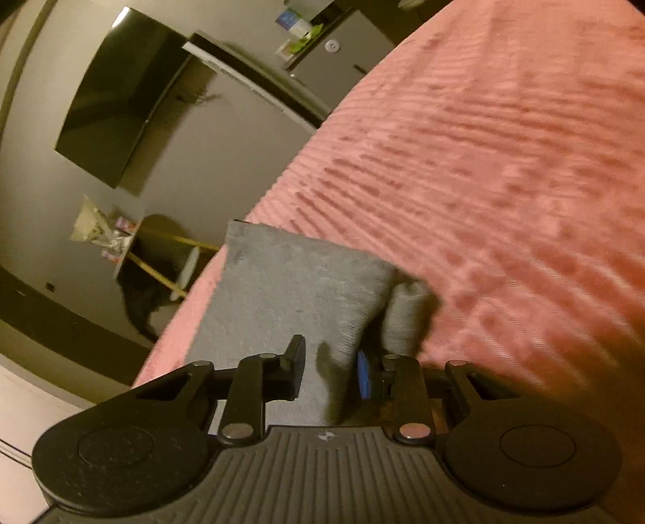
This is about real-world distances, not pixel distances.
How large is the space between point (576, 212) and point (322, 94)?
4.373 ft

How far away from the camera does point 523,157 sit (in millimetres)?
137

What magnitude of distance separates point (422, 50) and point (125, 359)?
306.6 cm

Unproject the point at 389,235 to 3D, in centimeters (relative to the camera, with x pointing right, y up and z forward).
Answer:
(4.5, 2.4, 19.9)

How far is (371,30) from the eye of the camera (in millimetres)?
968

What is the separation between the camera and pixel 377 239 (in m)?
0.205

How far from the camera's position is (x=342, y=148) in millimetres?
313

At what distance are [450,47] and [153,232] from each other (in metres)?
2.003

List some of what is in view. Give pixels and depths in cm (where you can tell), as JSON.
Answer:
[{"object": "rolled cuff", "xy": [406, 319]}, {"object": "grey pants", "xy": [282, 291]}, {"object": "dark wall-mounted screen", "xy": [117, 105], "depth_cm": 123.9}, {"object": "grey cabinet", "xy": [350, 52], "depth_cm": 104.1}, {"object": "bedspread", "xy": [504, 181], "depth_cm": 14.3}]

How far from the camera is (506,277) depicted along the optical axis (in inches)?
4.87

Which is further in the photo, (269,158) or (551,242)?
(269,158)

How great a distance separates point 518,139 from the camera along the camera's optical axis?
144mm

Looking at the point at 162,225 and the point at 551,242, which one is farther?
the point at 162,225

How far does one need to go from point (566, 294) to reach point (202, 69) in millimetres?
1889

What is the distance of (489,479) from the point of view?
0.124 feet

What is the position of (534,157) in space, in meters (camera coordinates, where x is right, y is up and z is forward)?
(0.121, 0.066, 0.131)

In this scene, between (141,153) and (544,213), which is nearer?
(544,213)

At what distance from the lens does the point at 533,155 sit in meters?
0.132
